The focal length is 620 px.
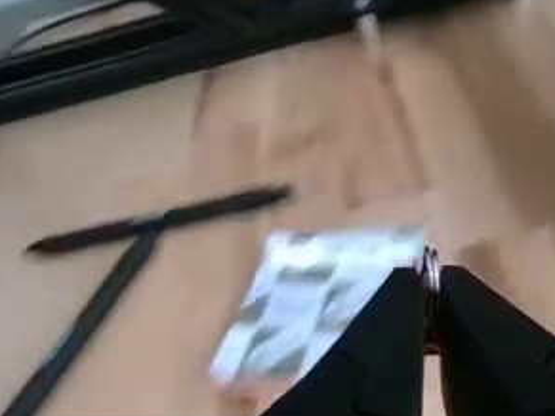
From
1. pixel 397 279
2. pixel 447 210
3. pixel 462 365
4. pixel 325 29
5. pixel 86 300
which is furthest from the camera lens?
pixel 325 29

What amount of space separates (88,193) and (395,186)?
0.183 metres

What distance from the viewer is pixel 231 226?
1.035ft

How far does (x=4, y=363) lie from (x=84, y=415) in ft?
0.194

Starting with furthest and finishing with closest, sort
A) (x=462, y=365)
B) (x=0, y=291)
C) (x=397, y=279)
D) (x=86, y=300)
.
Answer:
1. (x=0, y=291)
2. (x=86, y=300)
3. (x=397, y=279)
4. (x=462, y=365)

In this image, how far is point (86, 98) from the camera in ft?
1.515

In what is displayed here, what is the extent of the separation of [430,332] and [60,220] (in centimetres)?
31.1

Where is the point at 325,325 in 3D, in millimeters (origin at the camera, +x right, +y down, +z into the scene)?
(20, 46, 247)

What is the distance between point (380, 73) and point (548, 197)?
0.148 m

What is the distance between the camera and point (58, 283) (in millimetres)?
327

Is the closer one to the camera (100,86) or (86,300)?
(86,300)

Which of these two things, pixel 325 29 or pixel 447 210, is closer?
pixel 447 210

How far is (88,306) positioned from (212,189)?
0.280 feet

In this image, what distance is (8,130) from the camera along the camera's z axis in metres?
0.467

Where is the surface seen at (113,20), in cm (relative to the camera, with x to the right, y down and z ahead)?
(-14.0, -16.4, 55.9)

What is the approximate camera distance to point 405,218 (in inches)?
11.01

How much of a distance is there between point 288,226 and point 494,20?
7.89 inches

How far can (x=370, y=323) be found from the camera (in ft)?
0.265

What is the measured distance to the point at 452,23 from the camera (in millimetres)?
389

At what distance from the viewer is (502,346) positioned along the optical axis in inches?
2.79

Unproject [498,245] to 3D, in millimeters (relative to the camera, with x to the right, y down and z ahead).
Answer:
(94, 16, 251)

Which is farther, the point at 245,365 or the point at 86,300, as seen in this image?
the point at 86,300

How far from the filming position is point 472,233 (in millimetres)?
260
